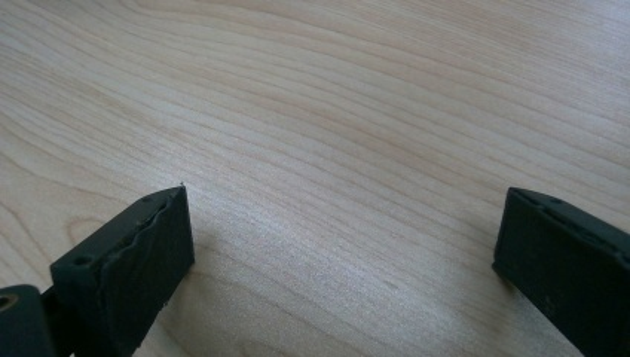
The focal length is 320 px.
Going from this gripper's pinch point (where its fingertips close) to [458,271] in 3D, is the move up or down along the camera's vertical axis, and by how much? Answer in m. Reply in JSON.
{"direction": "down", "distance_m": 0.020}

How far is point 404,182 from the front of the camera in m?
0.11

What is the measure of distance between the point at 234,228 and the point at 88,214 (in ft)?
0.16

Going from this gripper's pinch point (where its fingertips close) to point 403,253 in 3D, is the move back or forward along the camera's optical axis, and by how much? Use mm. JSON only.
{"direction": "back", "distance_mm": 17}

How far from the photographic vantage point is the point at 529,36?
13.8 cm

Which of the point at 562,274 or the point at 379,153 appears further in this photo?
the point at 379,153

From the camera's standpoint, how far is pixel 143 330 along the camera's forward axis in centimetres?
6.4

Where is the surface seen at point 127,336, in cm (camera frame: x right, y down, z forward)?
(-3.4, 2.9, 5.9)

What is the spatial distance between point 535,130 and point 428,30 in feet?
0.20

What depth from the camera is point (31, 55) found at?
0.13 meters

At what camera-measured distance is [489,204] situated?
0.10 metres

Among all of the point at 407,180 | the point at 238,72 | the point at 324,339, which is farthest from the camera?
the point at 238,72

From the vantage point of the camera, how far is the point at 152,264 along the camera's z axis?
0.07 metres

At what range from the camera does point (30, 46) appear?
137mm

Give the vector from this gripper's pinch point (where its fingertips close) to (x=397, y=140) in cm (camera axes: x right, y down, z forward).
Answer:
(2.0, -2.0, 0.1)

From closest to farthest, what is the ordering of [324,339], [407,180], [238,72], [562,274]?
[562,274] → [324,339] → [407,180] → [238,72]

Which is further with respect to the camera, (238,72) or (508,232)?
(238,72)

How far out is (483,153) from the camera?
0.362ft

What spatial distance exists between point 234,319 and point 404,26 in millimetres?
133

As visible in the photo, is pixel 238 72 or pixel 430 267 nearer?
pixel 430 267

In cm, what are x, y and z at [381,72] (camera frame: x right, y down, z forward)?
(2.7, -4.2, 12.8)

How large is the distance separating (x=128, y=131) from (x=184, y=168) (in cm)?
2.8

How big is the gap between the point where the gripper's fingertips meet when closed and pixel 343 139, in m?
0.02

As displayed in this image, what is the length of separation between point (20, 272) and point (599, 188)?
0.18 metres

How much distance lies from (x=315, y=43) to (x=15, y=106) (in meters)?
0.12

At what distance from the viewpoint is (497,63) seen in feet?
0.43

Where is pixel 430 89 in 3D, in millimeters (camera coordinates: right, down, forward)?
(45, -34, 124)
